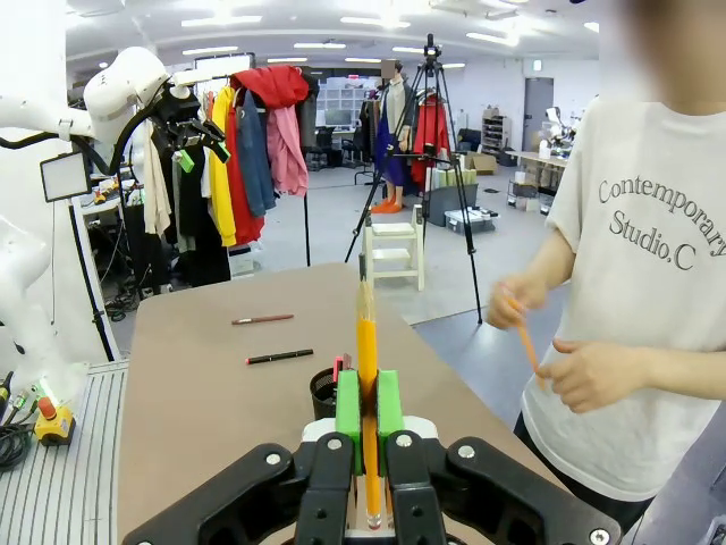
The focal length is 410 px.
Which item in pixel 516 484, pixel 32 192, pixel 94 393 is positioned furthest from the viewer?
pixel 32 192

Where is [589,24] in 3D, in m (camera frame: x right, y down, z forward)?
(2.978, -3.411, 4.063)

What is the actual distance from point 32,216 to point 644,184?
2049 mm

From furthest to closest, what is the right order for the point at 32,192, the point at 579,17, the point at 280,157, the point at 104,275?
the point at 579,17
the point at 104,275
the point at 280,157
the point at 32,192

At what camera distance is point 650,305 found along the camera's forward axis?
444 mm

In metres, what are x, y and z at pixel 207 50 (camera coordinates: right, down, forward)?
(-2.542, -3.782, 5.610)

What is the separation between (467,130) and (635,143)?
20.910 feet

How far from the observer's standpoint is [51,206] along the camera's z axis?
1.478m

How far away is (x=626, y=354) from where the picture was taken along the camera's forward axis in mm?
395

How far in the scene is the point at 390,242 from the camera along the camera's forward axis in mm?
3614

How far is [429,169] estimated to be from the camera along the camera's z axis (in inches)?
167.86

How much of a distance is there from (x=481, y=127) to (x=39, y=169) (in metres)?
6.197

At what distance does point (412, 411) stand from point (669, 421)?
409 mm

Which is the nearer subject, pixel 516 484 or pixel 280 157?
pixel 516 484

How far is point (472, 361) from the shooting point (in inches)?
89.25

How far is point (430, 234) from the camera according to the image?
4192 mm

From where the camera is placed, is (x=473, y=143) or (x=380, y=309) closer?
(x=380, y=309)

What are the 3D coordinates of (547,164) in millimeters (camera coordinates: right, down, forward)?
(2509, -1626, 5074)

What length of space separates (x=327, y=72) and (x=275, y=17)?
115.1cm

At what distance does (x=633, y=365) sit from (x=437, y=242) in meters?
3.635

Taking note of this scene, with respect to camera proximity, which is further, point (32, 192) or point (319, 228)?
point (319, 228)

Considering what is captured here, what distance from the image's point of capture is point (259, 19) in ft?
14.961

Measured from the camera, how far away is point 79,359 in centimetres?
177.9
